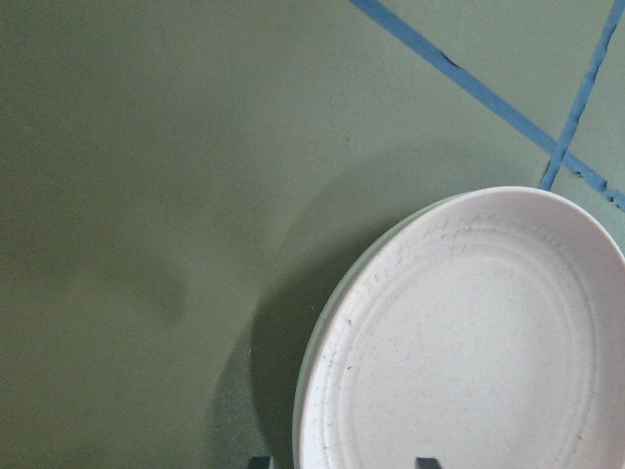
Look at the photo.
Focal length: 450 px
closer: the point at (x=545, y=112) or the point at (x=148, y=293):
the point at (x=148, y=293)
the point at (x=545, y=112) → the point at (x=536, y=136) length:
1.6 cm
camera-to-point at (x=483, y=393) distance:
25.8 cm
